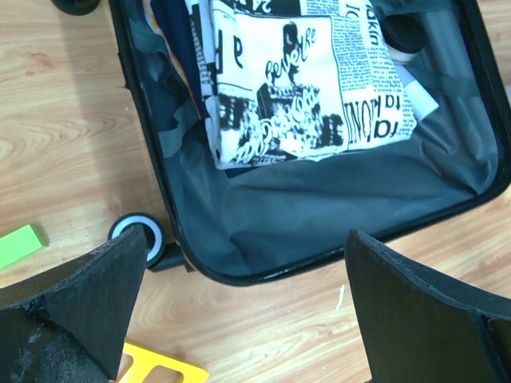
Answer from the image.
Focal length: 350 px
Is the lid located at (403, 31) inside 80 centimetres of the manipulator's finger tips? Yes.
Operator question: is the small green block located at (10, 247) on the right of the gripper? No.
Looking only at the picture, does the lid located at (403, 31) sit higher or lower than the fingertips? In the picture, the lid located at (403, 31) appears higher than the fingertips.
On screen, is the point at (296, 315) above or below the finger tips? The point at (296, 315) appears below the finger tips in the camera image.
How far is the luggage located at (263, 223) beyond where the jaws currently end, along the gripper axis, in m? Close to 0.133 metres.
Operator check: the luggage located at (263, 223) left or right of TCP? For the luggage located at (263, 223), it's right.
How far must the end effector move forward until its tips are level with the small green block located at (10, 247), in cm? Roughly 7.8 centimetres.
